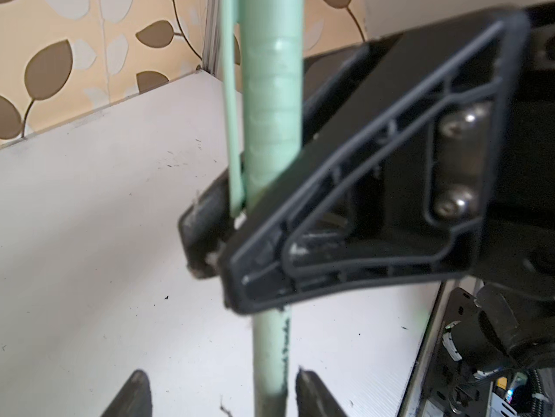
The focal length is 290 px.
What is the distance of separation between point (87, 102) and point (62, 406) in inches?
21.00

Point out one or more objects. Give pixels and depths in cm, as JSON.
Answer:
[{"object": "pale green pen", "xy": [269, 390], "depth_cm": 8.4}]

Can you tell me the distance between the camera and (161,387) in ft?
0.979

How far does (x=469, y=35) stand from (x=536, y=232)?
5.0cm

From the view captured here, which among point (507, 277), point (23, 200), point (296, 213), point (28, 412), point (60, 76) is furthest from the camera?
point (60, 76)

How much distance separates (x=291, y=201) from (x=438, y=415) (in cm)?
44.1

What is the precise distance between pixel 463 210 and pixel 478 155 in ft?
0.042

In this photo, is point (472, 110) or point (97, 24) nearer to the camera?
point (472, 110)

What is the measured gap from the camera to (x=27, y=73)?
0.439 metres

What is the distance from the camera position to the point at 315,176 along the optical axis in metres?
0.065

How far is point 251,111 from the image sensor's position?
6.5 centimetres

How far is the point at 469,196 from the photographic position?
0.083 meters

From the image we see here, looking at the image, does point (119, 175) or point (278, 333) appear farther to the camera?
point (119, 175)

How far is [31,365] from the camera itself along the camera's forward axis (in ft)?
0.876

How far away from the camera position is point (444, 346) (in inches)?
17.40

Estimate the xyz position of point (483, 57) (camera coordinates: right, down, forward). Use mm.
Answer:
(45, -31, 76)

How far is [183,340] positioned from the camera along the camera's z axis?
0.337 m

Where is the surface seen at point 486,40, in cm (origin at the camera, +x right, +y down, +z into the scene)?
(4.4, -3.4, 7.3)
